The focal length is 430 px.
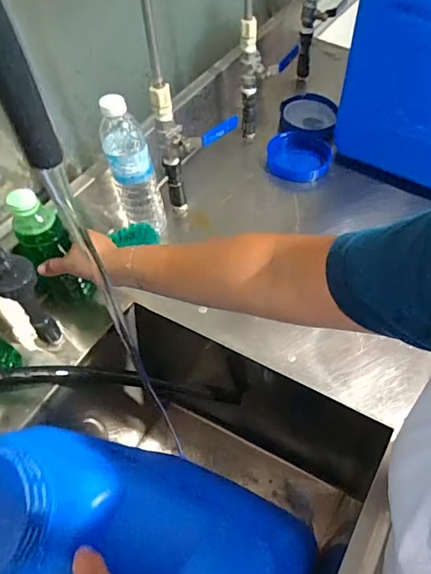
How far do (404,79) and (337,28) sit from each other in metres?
0.69

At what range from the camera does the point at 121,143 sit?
0.68 m

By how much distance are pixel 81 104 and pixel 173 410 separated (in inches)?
22.25

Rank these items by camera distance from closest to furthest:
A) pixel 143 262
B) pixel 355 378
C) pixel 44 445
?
pixel 44 445, pixel 143 262, pixel 355 378

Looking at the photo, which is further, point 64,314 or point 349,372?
point 64,314

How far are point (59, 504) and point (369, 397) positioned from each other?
0.39 metres

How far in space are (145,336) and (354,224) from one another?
0.43 meters

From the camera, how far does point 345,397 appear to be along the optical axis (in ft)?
1.84

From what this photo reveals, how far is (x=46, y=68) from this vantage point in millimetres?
714

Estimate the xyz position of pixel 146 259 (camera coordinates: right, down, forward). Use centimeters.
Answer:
(-7.3, -2.5, 52.7)

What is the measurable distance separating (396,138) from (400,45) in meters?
0.14

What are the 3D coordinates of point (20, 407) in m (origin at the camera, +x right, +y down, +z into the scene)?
(-0.244, 0.161, 0.587)

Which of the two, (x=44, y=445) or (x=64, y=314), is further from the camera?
(x=64, y=314)

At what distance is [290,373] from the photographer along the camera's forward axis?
1.938 ft

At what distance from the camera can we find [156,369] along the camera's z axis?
0.85m

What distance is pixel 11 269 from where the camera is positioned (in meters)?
0.53

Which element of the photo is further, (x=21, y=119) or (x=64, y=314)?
(x=64, y=314)

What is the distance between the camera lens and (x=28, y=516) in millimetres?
371

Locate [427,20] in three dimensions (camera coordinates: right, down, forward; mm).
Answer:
(304, -368, 634)

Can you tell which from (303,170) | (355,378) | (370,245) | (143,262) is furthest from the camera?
(303,170)

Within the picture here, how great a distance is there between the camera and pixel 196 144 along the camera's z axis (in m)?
0.69

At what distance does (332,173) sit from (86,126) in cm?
43.0

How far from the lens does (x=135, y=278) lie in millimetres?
542
